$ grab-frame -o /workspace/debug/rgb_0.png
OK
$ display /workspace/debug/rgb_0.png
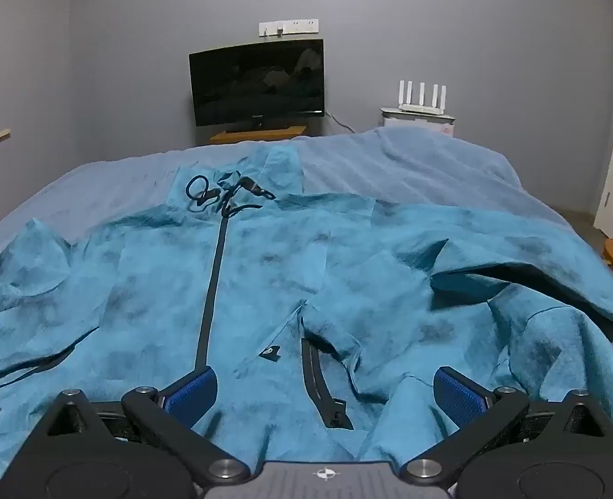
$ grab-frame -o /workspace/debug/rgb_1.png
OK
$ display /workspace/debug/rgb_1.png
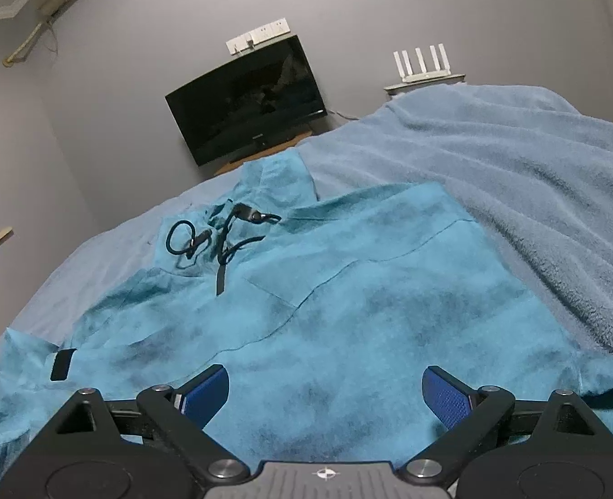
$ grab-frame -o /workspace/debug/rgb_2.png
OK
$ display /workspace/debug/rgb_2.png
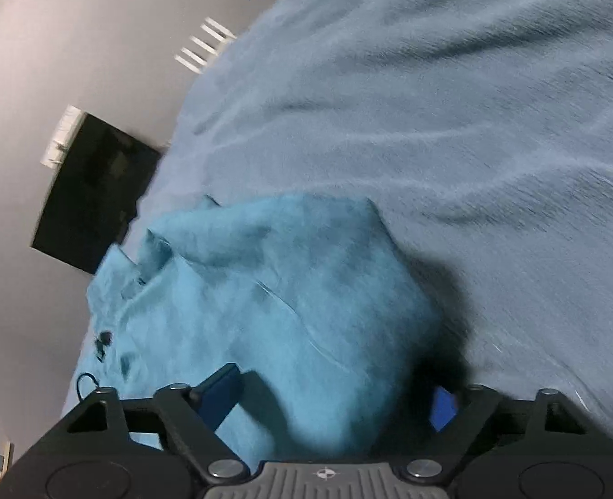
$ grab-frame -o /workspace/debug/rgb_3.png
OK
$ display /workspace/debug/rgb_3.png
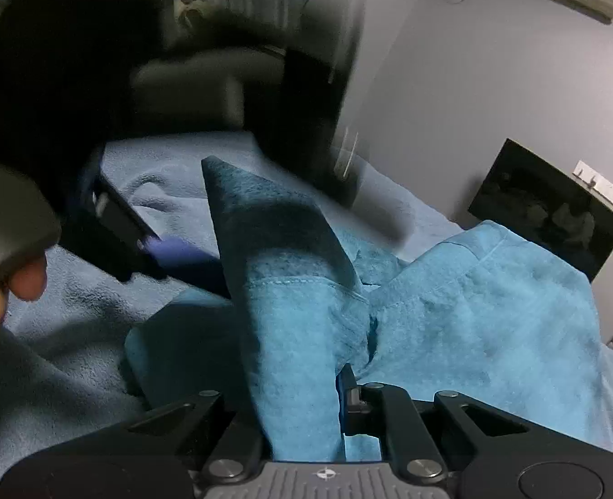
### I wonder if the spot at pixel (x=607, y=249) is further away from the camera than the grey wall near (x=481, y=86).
no

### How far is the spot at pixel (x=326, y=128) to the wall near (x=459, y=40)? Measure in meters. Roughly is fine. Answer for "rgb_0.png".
The distance from the spot at pixel (x=326, y=128) to the wall near (x=459, y=40) is 1.0 meters.

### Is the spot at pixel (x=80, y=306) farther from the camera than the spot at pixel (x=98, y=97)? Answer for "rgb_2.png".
yes

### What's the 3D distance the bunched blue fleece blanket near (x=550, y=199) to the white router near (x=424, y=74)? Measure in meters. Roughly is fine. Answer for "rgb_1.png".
A straight line from the bunched blue fleece blanket near (x=550, y=199) to the white router near (x=424, y=74) would be 1.5 meters long.

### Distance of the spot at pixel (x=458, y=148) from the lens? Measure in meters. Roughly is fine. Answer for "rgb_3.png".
The spot at pixel (x=458, y=148) lies at roughly 2.0 meters from the camera.

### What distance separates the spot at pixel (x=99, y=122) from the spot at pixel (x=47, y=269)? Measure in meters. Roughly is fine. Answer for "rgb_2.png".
The Euclidean distance from the spot at pixel (x=99, y=122) to the spot at pixel (x=47, y=269) measures 1.0 meters.

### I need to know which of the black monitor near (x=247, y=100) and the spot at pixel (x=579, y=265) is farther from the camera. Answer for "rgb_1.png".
Between the black monitor near (x=247, y=100) and the spot at pixel (x=579, y=265), the one lying at greater depth is the black monitor near (x=247, y=100).

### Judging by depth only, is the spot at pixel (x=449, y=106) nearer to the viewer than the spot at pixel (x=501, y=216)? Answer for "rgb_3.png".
no

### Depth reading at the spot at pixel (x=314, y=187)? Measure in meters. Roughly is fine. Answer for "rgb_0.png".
The estimated depth of the spot at pixel (x=314, y=187) from the camera is 0.7 meters.

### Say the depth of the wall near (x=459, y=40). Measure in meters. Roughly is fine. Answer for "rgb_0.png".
Seen from the camera, the wall near (x=459, y=40) lies at a depth of 1.6 meters.

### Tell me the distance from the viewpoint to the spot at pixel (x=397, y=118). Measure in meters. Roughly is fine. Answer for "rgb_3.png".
From where the picture was taken, the spot at pixel (x=397, y=118) is about 2.2 meters away.

